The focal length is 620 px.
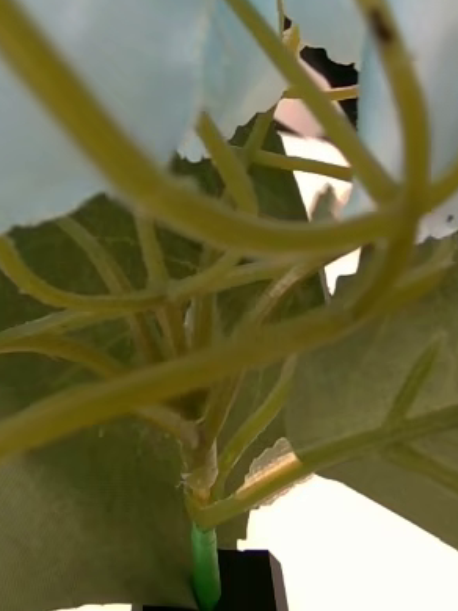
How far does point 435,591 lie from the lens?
1.203ft

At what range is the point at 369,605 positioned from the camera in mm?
386

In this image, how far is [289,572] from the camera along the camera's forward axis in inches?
17.18

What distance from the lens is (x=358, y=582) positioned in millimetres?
399

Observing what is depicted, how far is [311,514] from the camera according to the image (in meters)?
0.46

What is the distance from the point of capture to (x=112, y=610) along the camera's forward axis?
20.41 inches
